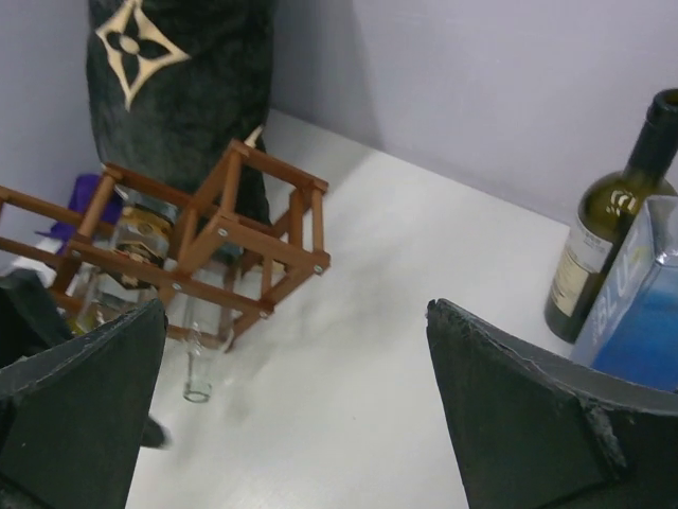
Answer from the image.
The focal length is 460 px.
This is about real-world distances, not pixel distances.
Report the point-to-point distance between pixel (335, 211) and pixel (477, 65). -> 11.3 inches
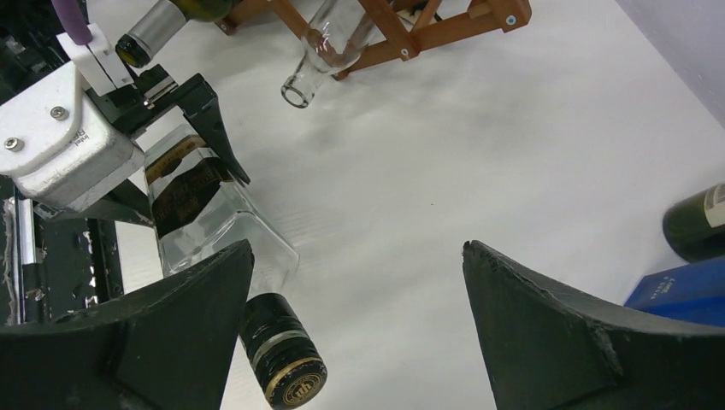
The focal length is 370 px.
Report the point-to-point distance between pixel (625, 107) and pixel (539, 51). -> 5.1 inches
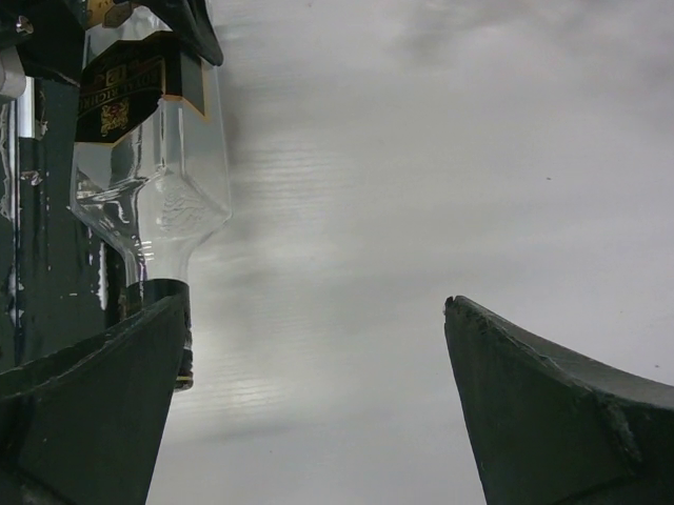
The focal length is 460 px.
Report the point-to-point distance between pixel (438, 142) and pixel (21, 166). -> 12.2 inches
